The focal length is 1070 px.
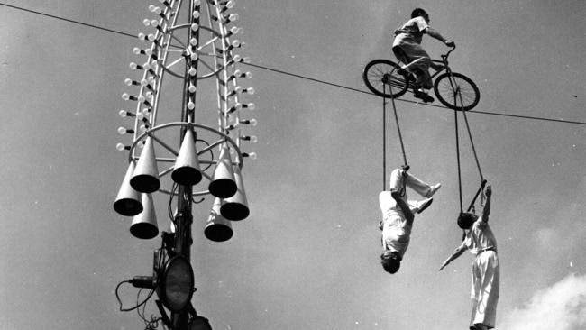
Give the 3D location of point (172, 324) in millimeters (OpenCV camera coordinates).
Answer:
(-1401, 1852, 12461)

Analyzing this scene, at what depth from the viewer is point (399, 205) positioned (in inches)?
620

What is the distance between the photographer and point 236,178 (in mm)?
13539

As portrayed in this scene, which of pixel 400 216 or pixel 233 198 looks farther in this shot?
pixel 400 216

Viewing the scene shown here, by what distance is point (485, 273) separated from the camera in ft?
50.1

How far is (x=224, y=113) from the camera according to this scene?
1395cm

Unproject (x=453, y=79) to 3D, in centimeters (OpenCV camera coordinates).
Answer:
(273, -145, 1823)

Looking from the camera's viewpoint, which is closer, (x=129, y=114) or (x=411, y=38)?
(x=129, y=114)

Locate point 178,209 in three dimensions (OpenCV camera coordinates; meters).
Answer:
(-1.39, 0.55, 13.09)

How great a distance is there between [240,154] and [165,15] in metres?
2.28

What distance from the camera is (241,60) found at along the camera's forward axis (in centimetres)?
1412

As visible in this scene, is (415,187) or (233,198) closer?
(233,198)

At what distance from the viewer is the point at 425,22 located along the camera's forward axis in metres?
17.8

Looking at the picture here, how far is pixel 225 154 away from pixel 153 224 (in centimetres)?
141

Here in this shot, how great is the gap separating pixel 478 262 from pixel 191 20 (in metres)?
5.36

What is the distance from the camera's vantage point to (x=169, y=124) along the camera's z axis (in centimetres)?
1321

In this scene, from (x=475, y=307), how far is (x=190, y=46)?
542 centimetres

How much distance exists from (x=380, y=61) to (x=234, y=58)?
438cm

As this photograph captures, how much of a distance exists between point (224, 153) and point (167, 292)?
208 cm

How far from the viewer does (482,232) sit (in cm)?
1563

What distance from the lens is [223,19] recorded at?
1485 cm
